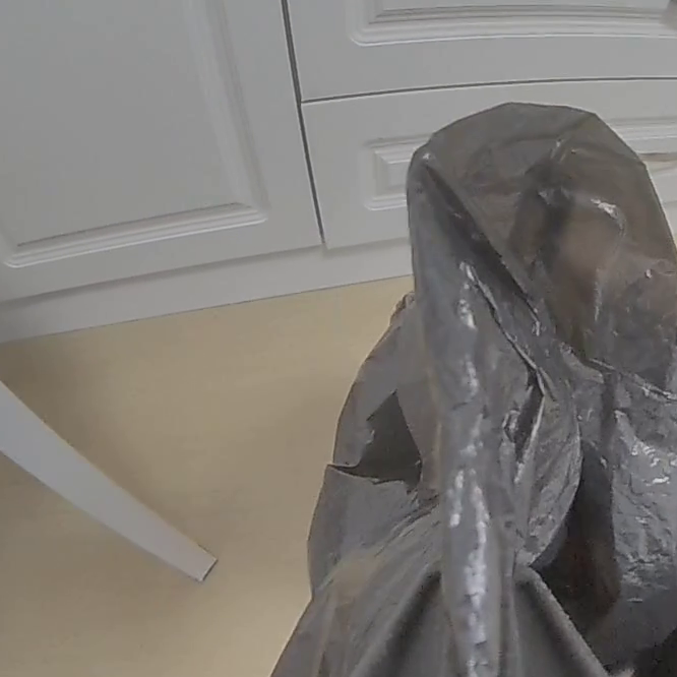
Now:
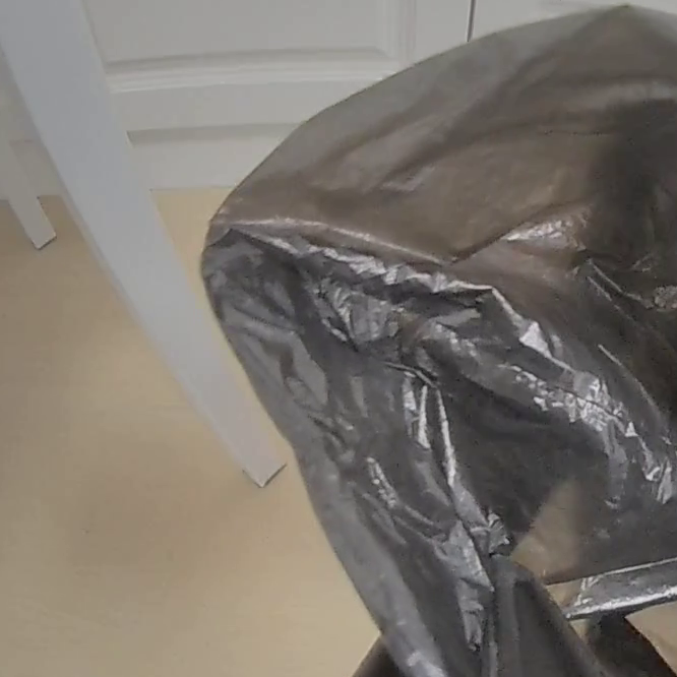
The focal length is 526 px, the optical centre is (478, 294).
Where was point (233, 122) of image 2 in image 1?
[133, 274]
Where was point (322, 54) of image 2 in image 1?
[193, 213]
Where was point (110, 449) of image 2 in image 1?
[82, 565]
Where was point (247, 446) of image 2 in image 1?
[180, 556]
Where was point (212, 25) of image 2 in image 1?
[97, 206]
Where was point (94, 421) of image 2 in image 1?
[65, 543]
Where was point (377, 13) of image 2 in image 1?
[229, 177]
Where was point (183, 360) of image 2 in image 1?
[114, 518]
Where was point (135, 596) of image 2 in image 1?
out of view
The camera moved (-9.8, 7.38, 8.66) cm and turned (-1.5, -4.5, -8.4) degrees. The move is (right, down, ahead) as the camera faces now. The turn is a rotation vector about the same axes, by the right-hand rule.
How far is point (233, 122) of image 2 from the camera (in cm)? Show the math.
Match in image 1: (133, 274)
Lens distortion: too large to triangulate
Depth ≈ 45.5 cm
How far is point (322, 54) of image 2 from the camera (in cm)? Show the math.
Match in image 1: (193, 213)
Lens distortion: too large to triangulate
Depth ≈ 41.9 cm
